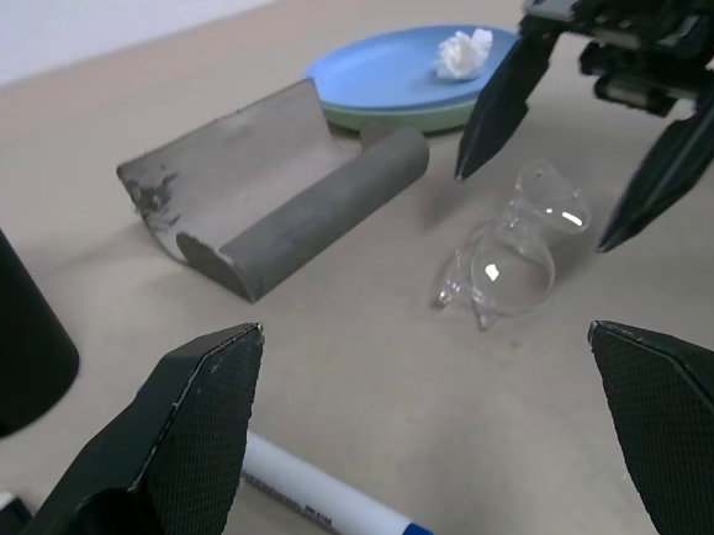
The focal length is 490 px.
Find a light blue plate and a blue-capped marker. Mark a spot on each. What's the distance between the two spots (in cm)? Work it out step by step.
Light blue plate: pixel (380, 73), depth: about 44.9 cm
Blue-capped marker: pixel (337, 506), depth: about 14.8 cm
Gap in the image plane: about 26.9 cm
Depth gap = 44.9 - 14.8 = 30.1 cm
Distance = sqrt(gap in the image plane^2 + depth gap^2) = sqrt(26.9^2 + 30.1^2) = 40.4 cm
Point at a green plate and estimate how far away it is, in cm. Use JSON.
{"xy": [443, 117], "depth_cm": 35.6}
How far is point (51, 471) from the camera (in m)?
0.178
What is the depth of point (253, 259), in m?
0.238
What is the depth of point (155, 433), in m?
0.062
